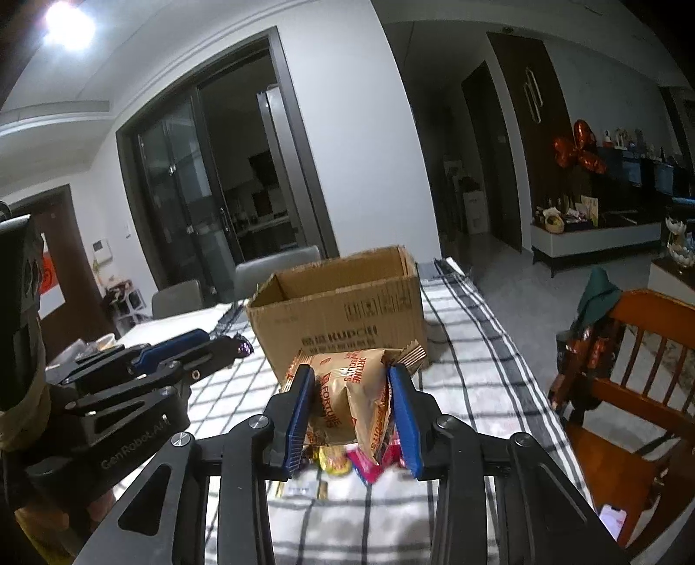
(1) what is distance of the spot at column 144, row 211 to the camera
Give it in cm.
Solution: ~163 cm.
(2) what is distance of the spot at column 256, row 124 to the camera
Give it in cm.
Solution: ~300 cm.
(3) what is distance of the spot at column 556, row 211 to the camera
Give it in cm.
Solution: ~168 cm.
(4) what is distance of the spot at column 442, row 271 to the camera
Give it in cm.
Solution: ~68 cm.
